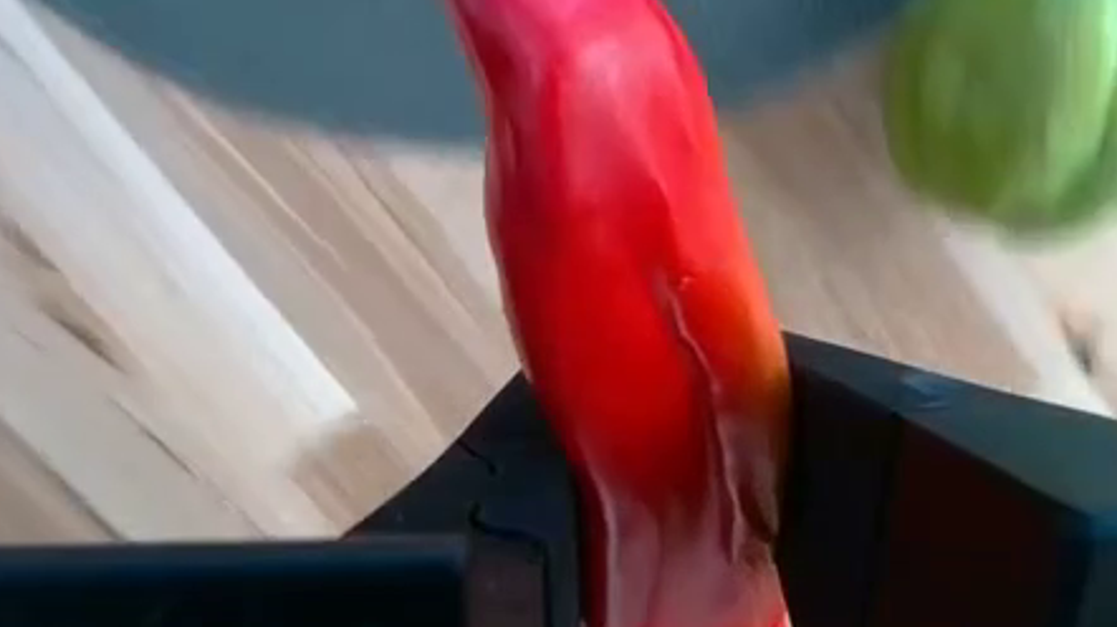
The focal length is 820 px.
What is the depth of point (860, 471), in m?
0.06
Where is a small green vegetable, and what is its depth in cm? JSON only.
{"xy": [1052, 49], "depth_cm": 15.9}
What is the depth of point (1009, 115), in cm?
16.4
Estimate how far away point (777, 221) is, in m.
0.24
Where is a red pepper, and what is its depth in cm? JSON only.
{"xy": [635, 299], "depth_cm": 7.6}
